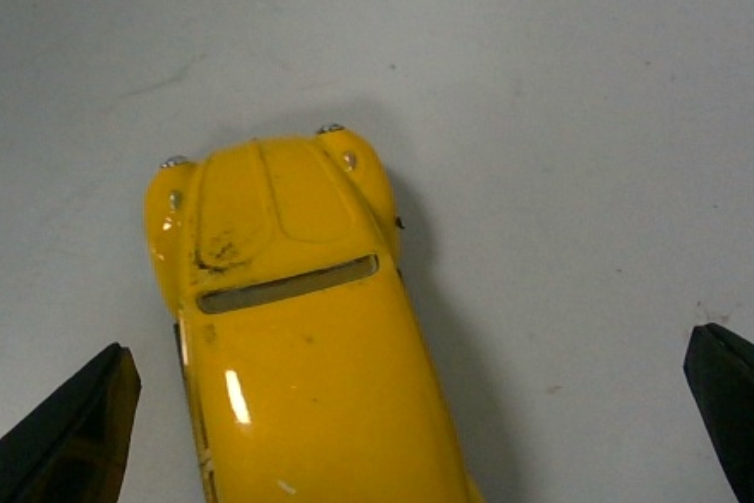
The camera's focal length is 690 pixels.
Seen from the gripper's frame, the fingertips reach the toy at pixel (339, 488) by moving 6 mm to the left, 17 mm down and 11 mm back.
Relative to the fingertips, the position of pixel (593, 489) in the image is lower.
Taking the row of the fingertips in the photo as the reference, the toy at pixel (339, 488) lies below it.
